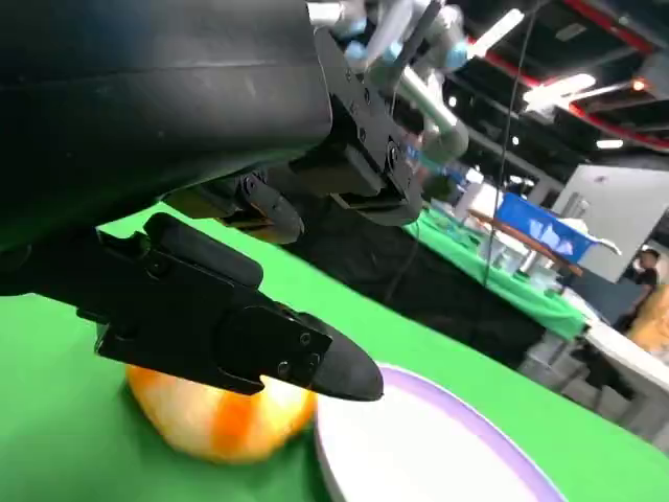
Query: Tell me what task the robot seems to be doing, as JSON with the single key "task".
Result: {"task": "picking up the orange-striped bread-like object, perhaps to put it on the plate"}
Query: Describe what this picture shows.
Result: A black robotic gripper is over a green table with an orange-and-cream bread-like object and a white plate with a purple rim, with other robotic equipment and a cluttered indoor space behind.
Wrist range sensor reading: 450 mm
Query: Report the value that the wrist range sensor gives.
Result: 450 mm
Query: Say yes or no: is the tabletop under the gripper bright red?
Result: No, it is green.
Query: Which lies at a shorter distance from the camera: the point at (499, 142) or the point at (175, 480)?
Result: point at (175, 480)
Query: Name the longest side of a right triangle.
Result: The hypotenuse
Query: distance from camera to the plate at (438, 459)? In feet, please.
Result: 1.0
Query: Need depth of the point at (436, 300) from the camera. In feet, please.
Result: 3.1
